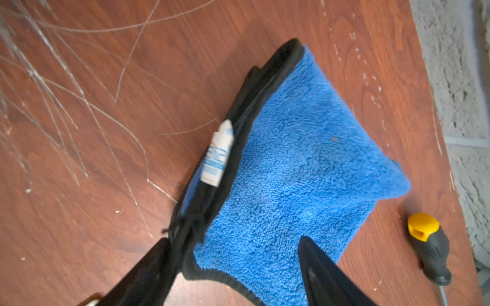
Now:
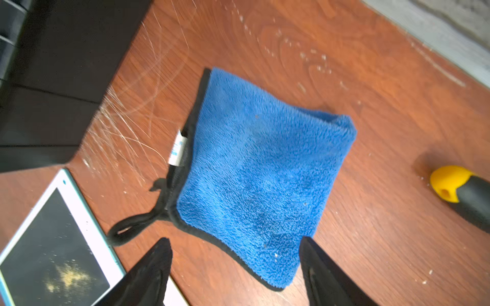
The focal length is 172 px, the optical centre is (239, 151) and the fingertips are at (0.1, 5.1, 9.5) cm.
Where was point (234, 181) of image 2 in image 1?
[272, 207]
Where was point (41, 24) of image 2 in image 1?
out of view
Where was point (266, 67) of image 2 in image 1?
[328, 69]
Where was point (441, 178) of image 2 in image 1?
[421, 223]
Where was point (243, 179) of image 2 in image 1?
[283, 206]
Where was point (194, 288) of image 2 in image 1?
out of view
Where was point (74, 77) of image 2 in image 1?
out of view
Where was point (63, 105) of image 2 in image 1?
out of view
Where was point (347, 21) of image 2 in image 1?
[406, 63]
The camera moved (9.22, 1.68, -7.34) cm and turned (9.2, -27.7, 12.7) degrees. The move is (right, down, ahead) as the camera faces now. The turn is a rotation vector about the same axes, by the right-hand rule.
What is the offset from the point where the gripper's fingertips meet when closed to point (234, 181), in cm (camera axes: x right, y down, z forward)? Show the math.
Match in image 1: (272, 207)
Lens distortion: small
Without the rotation = (272, 207) rotated by (-9.2, 27.7, -12.7) degrees = (405, 238)
Disparity in x = 405 - 234 = 171 px
Pixels from centre = 405 - 239 = 166 px
Depth = (focal length × move right - pixels from centre × move ahead) / disparity = (172 × 9.22 - 166 × (-7.34)) / 171 = (1585.84 - (-1218.44)) / 171 = 2804.28 / 171 = 16.4 cm
Right of the camera ≈ -0.4 cm
Down from the camera ≈ 2.6 cm
From the fingertips = (right, down, depth) - fingertips = (-0.4, 2.6, 16.4) - (0.1, 5.1, 9.5) = (-0.5, -2.5, 6.9) cm
If I closed now, would that point be between the fingertips? no
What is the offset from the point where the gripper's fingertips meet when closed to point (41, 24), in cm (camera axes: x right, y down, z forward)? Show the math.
Match in image 1: out of view, so can't triangulate
Depth ≈ 14.2 cm
Right of the camera ≈ -16.4 cm
Down from the camera ≈ -9.9 cm
From the fingertips = (right, down, depth) - fingertips = (-16.4, -9.9, 14.2) - (0.1, 5.1, 9.5) = (-16.5, -15.0, 4.7) cm
If I closed now, would that point be between the fingertips? no
